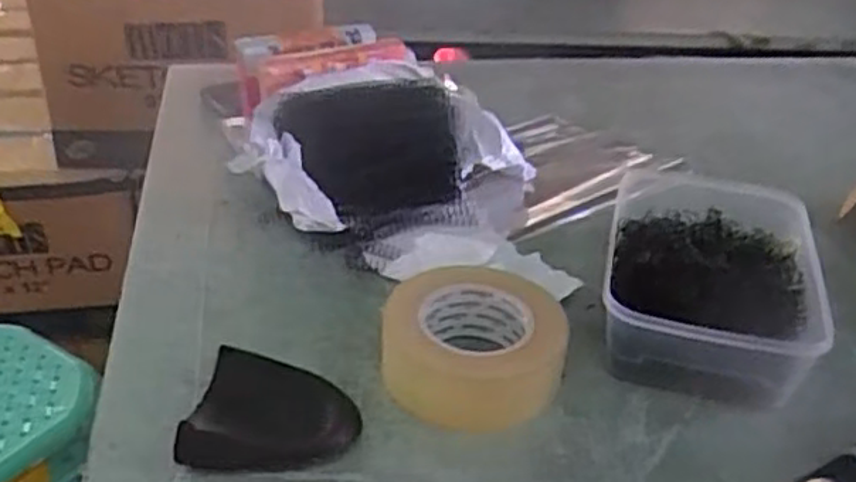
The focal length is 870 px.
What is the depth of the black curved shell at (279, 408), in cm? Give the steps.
Edge pixels: (178, 424), (362, 424)
True span ≈ 12.3 cm
Apparent span = 362 − 178 = 184 px
Depth = focal length × true span / apparent span = 870 × 12.3 / 184 = 58.2 cm
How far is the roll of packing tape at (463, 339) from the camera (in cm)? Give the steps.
Edge pixels: (380, 337), (569, 337)
True span ≈ 13.8 cm
Apparent span = 569 − 380 = 189 px
Depth = focal length × true span / apparent span = 870 × 13.8 / 189 = 63.5 cm
